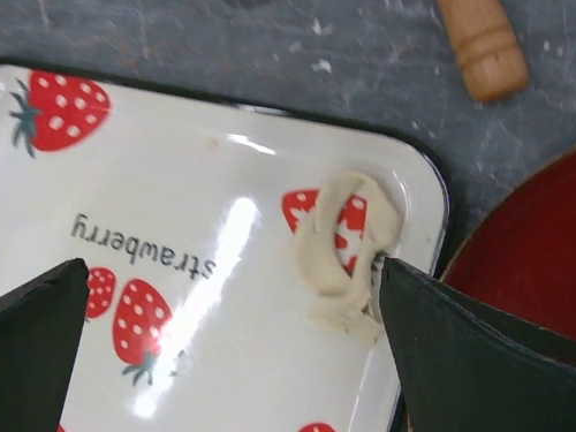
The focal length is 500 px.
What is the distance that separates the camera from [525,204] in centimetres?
26.3

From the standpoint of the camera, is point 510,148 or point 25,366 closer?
point 25,366

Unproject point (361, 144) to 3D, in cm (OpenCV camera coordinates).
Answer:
(4.0, -3.9, 28.0)

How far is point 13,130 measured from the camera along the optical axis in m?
0.34

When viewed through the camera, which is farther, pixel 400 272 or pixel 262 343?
pixel 262 343

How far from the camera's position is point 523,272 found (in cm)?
26.6

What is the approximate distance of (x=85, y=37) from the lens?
34.2cm

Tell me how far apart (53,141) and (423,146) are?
24.5cm

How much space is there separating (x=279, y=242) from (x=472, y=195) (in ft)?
0.36

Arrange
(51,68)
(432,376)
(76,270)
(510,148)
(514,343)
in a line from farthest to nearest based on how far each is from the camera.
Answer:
(51,68) → (510,148) → (76,270) → (432,376) → (514,343)

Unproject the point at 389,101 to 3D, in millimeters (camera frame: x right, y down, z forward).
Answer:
(57, -65, 292)

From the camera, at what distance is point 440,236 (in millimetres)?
262

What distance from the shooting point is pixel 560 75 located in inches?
10.79

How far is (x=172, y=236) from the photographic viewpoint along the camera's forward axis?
309 mm

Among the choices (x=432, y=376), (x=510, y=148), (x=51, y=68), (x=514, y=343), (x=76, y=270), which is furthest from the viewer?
(x=51, y=68)

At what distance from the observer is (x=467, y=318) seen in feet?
0.33

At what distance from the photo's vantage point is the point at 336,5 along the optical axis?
0.30m

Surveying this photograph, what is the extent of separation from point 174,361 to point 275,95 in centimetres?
17.5

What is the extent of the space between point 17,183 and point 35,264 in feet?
0.20

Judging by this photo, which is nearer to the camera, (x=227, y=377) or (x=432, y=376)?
(x=432, y=376)

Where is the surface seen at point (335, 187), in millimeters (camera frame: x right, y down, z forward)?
(26, -16, 284)

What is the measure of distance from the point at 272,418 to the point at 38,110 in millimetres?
262

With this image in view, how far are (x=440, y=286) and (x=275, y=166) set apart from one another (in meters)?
0.19
